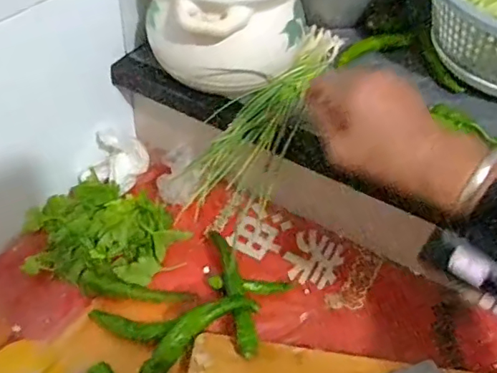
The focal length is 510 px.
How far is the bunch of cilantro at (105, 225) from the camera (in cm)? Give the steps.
Edges: (26, 231), (186, 232)
True size ≈ 17.4 cm
Size in the image = sqrt((186 - 26)^2 + (232 - 231)^2) = 160 px
Distance = focal length * true size / size in the image = 510 * 17.4 / 160 = 55.5 cm
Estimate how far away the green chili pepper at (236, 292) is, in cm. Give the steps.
Edges: (214, 231), (255, 355)
True size ≈ 13.2 cm
Size in the image = sqrt((255 - 214)^2 + (355 - 231)^2) = 131 px
Distance = focal length * true size / size in the image = 510 * 13.2 / 131 = 51.4 cm
